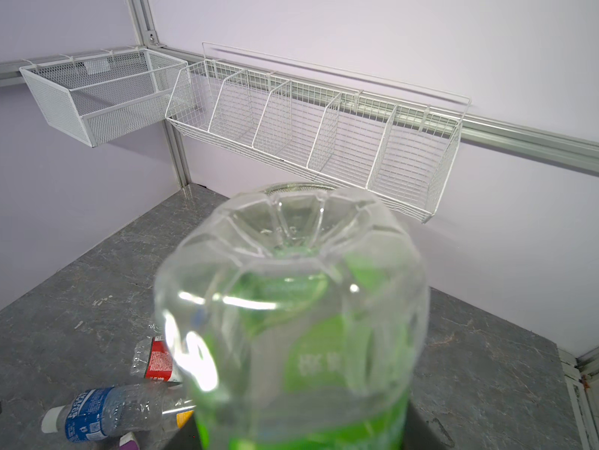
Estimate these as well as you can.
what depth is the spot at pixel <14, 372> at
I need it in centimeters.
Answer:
47.4 centimeters
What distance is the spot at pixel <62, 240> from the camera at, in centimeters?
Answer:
63.1 centimeters
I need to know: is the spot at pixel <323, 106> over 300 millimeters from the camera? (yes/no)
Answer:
yes
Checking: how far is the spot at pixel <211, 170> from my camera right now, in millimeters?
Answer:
836 millimeters
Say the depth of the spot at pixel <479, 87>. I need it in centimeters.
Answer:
39.2 centimeters
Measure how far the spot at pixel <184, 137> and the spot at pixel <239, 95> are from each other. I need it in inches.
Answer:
11.6 inches
